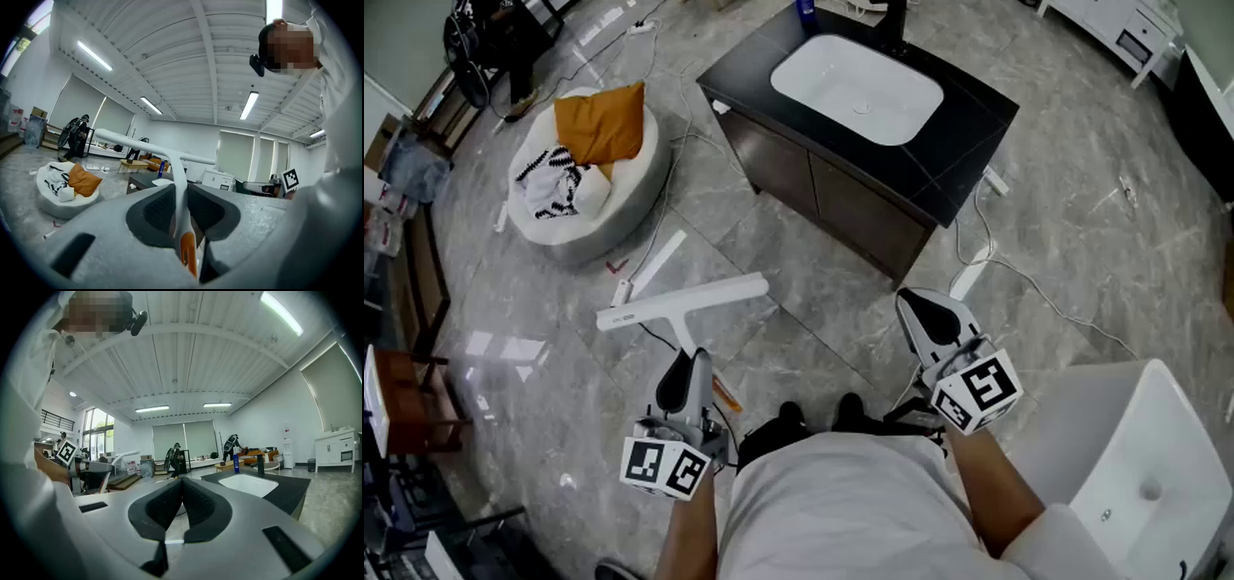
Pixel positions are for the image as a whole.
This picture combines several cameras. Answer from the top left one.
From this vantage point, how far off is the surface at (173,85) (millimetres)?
2227mm
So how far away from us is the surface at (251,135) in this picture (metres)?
3.13m
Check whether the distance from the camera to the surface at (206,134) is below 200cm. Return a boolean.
False
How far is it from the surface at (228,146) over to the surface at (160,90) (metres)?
3.47m
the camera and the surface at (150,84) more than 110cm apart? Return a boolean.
True
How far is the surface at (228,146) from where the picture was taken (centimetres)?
339cm
